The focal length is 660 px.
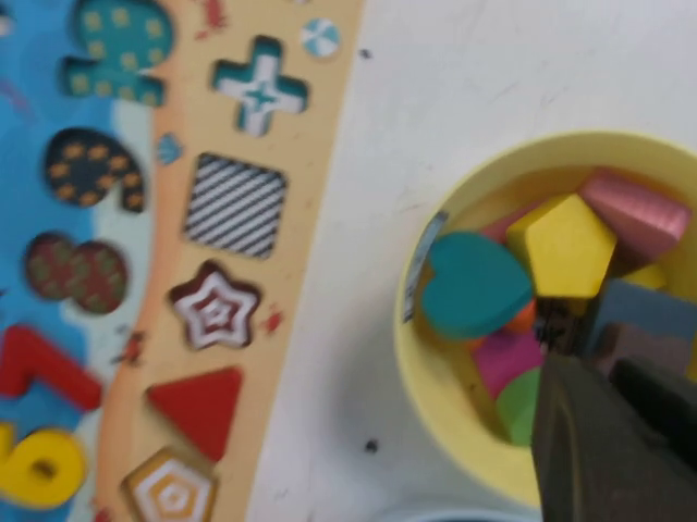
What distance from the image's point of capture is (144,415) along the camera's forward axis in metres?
0.246

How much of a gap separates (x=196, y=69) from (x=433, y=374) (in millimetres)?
139

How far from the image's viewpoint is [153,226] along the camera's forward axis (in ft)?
0.799

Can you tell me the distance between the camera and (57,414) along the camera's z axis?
0.811ft

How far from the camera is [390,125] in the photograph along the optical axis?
242 millimetres

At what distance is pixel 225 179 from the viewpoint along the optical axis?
242 mm

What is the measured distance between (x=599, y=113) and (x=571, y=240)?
0.181ft

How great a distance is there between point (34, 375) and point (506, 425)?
17.0cm

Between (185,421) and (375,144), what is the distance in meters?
0.122

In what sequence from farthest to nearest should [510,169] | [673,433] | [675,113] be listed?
1. [675,113]
2. [510,169]
3. [673,433]

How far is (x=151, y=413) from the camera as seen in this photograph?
0.246 m

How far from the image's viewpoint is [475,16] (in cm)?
23.8

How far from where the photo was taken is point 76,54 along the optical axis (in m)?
0.243

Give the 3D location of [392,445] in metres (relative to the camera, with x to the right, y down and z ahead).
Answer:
(0.016, 0.067, 0.248)

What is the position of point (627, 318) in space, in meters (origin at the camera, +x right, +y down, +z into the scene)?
(0.090, 0.017, 0.218)

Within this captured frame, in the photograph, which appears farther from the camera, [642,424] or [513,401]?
[513,401]

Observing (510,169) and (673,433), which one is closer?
(673,433)

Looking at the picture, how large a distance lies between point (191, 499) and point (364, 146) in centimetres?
14.6

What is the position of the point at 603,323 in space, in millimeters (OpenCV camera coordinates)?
(83, 18, 218)

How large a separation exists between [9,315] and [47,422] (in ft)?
0.137

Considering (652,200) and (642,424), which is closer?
(642,424)

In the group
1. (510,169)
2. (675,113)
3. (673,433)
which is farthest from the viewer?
(675,113)

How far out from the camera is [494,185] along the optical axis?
21.4 centimetres
